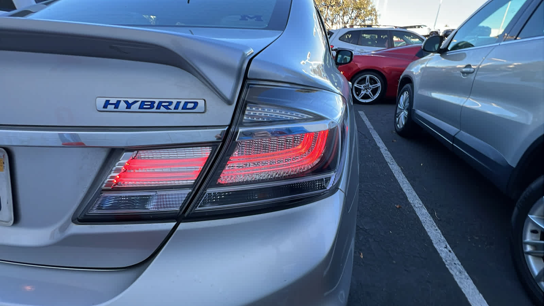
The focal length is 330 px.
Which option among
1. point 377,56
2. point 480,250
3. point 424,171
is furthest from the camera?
point 377,56

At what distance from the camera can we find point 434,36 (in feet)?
12.3

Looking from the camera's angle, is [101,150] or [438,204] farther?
[438,204]

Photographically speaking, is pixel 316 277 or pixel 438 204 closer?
pixel 316 277

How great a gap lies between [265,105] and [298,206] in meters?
0.29

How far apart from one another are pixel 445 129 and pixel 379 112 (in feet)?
11.4

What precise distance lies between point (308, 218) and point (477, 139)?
2.19 meters

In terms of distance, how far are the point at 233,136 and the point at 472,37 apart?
3.26 metres

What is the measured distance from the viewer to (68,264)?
0.88m

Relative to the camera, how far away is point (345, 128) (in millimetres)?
1128

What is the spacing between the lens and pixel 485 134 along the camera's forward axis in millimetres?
2404

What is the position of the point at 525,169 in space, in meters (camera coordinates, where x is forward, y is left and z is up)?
(1.99, -1.52, -0.10)

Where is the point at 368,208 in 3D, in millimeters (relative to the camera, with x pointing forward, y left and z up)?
(2809, -816, -472)

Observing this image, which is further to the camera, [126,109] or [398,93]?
[398,93]

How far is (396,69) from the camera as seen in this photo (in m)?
7.13

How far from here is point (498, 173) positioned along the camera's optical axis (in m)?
2.19

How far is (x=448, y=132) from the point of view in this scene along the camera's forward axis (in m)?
3.07

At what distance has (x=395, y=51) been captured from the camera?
729cm

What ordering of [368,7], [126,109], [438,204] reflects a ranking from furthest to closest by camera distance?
1. [368,7]
2. [438,204]
3. [126,109]

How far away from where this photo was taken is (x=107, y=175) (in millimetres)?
842

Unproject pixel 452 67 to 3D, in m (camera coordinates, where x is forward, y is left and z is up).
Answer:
(3.15, -1.71, 0.81)

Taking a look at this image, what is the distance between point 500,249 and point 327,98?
6.83 feet

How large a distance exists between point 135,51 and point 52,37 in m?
0.19
